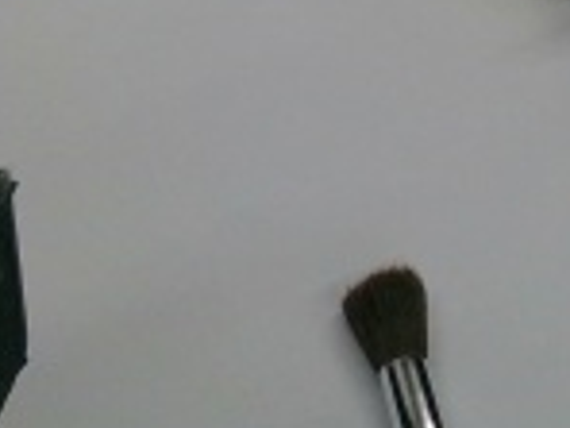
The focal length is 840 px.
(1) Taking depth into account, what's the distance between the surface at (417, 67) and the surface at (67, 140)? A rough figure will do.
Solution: 14 cm.
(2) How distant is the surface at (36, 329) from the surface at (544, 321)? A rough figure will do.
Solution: 15 cm.
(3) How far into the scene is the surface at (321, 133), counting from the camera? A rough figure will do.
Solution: 31 cm.
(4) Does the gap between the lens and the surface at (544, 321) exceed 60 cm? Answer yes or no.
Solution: No.
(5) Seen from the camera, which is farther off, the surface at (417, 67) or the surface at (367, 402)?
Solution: The surface at (417, 67).
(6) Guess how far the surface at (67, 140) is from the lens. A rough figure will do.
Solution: 31 cm.
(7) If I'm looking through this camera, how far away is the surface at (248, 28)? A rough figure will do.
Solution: 36 cm.
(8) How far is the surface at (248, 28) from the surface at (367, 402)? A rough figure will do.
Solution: 19 cm.
